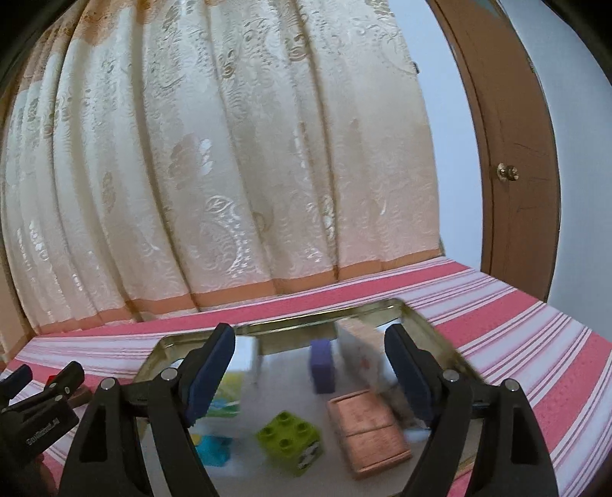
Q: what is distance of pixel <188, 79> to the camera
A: Around 25.6 cm
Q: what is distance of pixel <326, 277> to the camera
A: Around 43.7 cm
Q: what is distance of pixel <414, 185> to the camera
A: Around 40.7 cm
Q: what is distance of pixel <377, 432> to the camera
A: Around 13.0 cm
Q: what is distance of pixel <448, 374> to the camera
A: Around 6.9 cm
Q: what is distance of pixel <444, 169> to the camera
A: Around 49.5 cm
